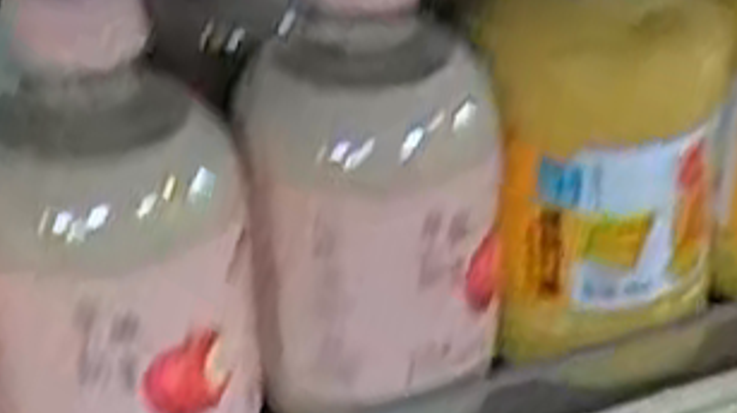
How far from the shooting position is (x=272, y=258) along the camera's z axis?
1.381 feet

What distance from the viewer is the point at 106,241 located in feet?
1.291

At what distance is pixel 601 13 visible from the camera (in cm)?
44.3

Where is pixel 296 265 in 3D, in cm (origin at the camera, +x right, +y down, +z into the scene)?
(-1.8, 1.5, 42.2)

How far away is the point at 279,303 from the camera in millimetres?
429

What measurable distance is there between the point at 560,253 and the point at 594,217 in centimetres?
1.5

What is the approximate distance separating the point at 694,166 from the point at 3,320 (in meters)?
0.190

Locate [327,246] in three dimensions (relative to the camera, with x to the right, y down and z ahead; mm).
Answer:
(-10, 10, 419)

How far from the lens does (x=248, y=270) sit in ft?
1.377

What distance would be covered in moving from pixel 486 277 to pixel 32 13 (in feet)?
0.434

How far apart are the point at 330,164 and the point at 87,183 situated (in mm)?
61

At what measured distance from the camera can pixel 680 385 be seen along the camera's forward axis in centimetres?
45.7

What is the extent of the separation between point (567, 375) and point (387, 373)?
0.168 feet

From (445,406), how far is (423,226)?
5.4 cm

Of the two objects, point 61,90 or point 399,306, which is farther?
point 399,306

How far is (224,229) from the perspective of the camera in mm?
411

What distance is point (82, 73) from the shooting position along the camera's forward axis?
0.381 meters

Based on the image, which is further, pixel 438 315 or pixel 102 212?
pixel 438 315

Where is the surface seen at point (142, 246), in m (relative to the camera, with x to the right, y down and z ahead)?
(-0.053, 0.009, 0.399)

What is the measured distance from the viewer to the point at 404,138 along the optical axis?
415mm

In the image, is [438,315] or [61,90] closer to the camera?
[61,90]
